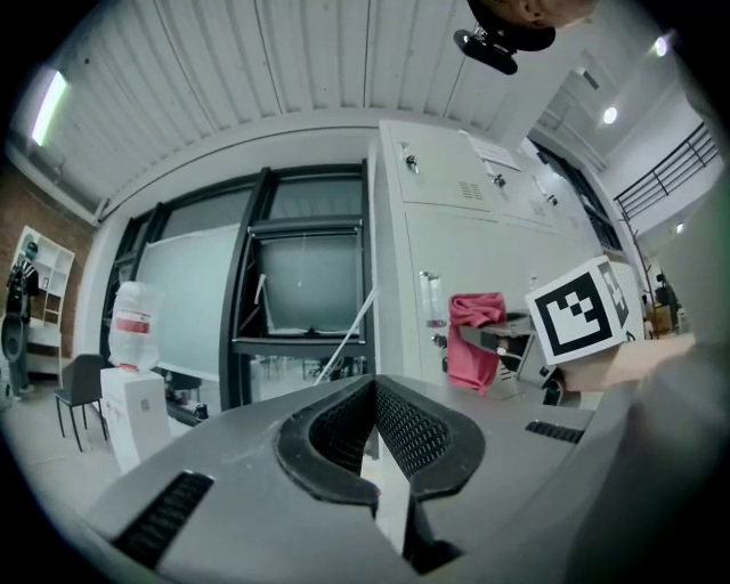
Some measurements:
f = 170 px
the cloth near 461,363 camera distance:
20.8 cm
depth reading for point 286,168:
131.7 cm
nearest to cam (point 364,251|point 365,176):
point 364,251
point 251,259 depth:
112.0 cm
distance camera to point 305,254:
124.0 cm
camera-to-point 262,349 distance:
90.5 cm
point 317,169 range from camera:
136.3 cm
